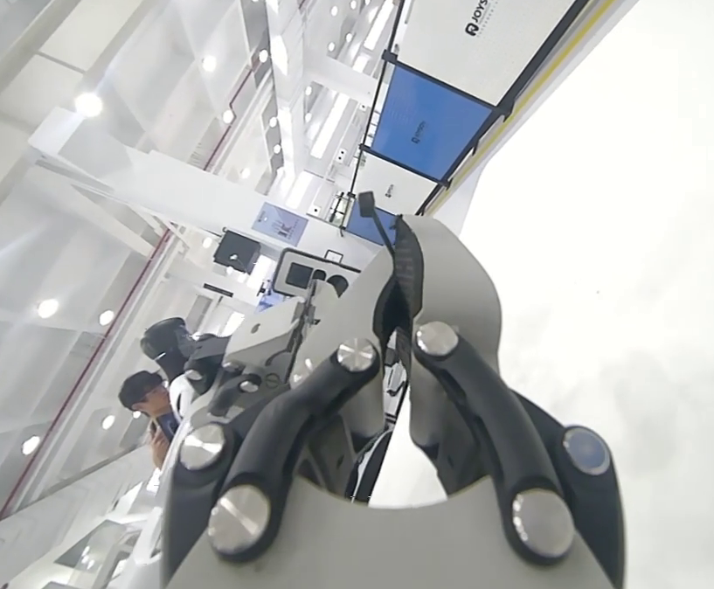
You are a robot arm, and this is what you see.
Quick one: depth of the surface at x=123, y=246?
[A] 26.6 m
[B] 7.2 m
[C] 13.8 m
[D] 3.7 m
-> [B] 7.2 m
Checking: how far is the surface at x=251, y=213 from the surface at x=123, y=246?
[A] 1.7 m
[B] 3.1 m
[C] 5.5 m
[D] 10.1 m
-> [B] 3.1 m
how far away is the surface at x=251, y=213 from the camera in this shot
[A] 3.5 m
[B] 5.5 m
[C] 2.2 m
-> [B] 5.5 m
